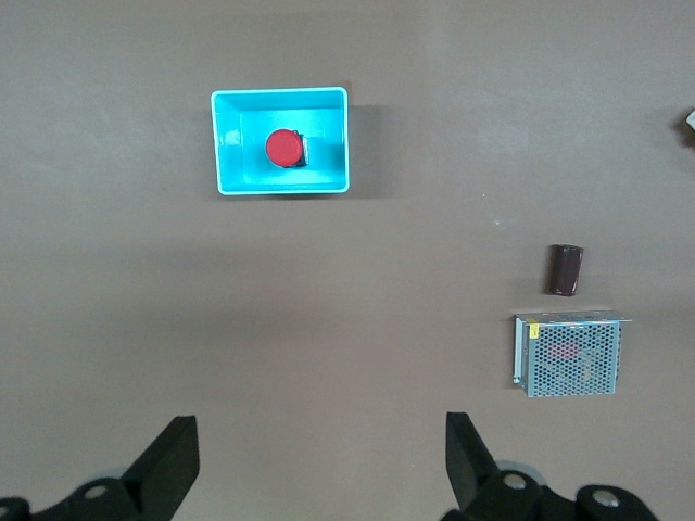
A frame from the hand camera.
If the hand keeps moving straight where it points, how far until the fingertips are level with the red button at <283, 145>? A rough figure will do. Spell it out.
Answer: twenty-nine centimetres
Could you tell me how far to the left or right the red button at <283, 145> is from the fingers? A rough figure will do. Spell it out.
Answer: left by six centimetres
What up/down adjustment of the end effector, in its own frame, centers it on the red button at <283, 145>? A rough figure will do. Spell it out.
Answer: up by sixteen centimetres
